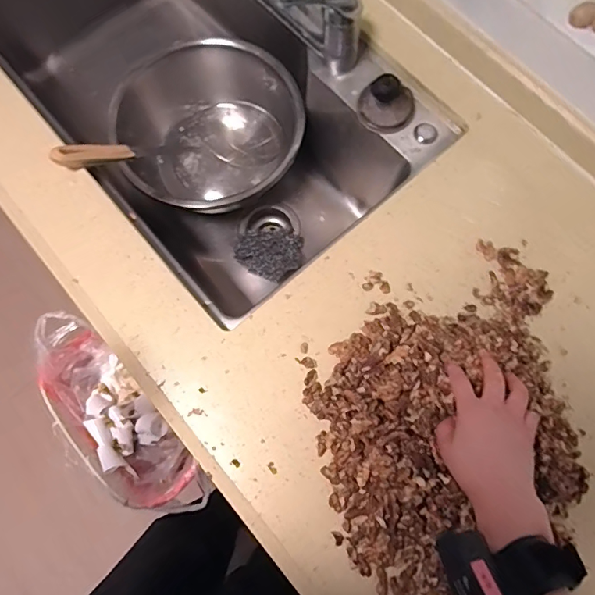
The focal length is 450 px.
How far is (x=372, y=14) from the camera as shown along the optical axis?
2.177 feet

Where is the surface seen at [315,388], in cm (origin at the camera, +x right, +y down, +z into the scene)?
(2.1, 10.2, 50.5)

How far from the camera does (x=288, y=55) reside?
1.088 meters

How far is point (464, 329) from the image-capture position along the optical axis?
20.37 inches

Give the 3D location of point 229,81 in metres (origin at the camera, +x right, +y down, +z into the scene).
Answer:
(-0.126, -0.397, 0.830)

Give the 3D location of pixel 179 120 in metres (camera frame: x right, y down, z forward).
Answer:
(-0.227, -0.342, 0.873)

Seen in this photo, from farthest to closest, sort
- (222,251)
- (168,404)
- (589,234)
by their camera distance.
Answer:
(222,251) > (589,234) > (168,404)

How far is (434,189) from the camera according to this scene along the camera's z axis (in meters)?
0.580

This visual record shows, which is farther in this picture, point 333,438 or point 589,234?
point 589,234

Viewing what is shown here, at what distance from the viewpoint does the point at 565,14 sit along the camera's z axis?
515 mm

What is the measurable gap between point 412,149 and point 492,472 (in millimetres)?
434

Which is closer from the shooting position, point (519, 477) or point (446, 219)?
point (519, 477)

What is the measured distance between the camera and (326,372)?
512 millimetres

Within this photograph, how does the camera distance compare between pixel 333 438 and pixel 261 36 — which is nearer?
pixel 333 438

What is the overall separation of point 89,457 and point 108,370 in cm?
12.2

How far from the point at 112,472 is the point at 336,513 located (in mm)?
321

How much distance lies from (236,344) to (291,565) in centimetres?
23.8

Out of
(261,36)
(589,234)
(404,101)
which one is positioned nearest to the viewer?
(589,234)

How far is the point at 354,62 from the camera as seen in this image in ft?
2.169

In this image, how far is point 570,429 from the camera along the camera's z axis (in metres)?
0.486

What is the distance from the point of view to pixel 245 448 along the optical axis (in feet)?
1.625

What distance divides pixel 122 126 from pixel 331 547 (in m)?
0.729

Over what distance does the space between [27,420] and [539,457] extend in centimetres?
144.9
